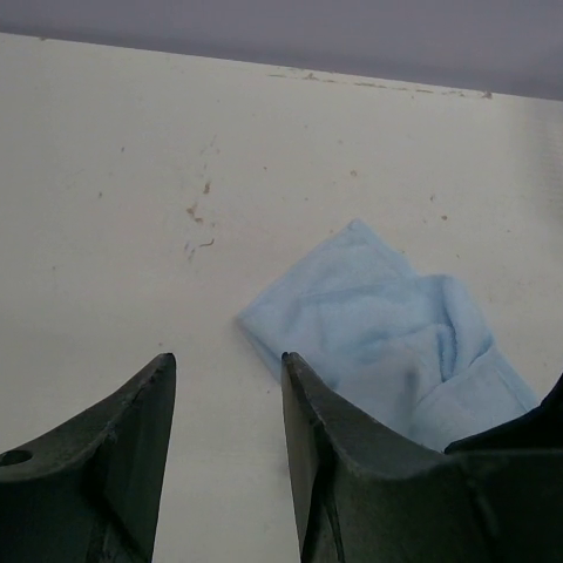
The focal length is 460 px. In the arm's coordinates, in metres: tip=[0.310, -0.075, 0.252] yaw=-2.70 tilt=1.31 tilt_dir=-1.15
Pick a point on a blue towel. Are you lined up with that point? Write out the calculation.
Blue towel: pixel (400, 340)
Going straight down, the gripper lands at: (216, 452)
Offset right in the image ≈ 0.164 m
Offset up in the image ≈ 0.099 m
Image right, in the arm's axes = (cos(yaw), sin(yaw)) = (cos(-2.70), sin(-2.70)) = (-0.904, -0.427)
Image up, in the arm's axes = (-sin(yaw), cos(yaw)) = (0.427, -0.904)
Move = offset right × image right + offset up × image up = 0.164 × (-0.904, -0.427) + 0.099 × (0.427, -0.904) = (-0.106, -0.160) m
Target = tip + move = (0.310, -0.075) + (-0.106, -0.160) = (0.204, -0.235) m
Distance to move = √((-0.106)² + (-0.160)²) = 0.192 m
Lined up (within 0.02 m)? 0.192 ≥ 0.02, so no
